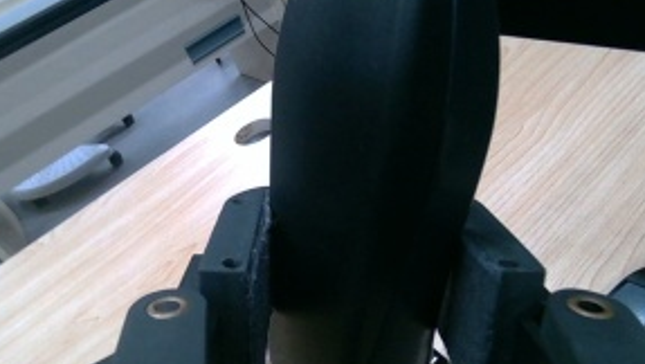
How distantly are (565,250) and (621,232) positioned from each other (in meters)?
0.03

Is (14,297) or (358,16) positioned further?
(14,297)

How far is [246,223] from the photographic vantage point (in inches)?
3.53

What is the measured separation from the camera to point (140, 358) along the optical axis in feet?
0.19

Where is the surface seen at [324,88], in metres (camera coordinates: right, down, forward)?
(0.000, -0.015, 0.077)

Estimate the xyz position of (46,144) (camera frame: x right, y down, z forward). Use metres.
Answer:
(-0.791, -0.107, 1.348)

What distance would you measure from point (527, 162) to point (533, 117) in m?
0.06

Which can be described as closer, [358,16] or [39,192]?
[358,16]

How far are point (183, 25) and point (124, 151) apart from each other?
0.71 metres

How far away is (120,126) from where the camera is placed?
2.15m

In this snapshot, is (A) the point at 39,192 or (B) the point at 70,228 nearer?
(B) the point at 70,228

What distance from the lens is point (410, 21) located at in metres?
0.07

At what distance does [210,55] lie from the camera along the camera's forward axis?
5.127 feet

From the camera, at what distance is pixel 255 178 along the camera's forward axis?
46.8 centimetres

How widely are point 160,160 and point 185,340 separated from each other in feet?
1.72

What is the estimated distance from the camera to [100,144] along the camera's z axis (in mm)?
2057

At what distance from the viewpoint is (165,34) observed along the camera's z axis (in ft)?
4.76

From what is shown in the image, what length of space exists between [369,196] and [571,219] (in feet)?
0.95

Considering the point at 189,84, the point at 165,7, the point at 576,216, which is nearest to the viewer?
the point at 576,216

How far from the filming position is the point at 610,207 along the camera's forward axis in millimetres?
318

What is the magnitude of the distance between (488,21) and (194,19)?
1.55 m

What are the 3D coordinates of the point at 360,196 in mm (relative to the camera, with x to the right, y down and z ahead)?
(6, 2, 76)

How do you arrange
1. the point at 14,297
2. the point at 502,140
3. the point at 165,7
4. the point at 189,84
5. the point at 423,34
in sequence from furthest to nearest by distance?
1. the point at 189,84
2. the point at 165,7
3. the point at 14,297
4. the point at 502,140
5. the point at 423,34
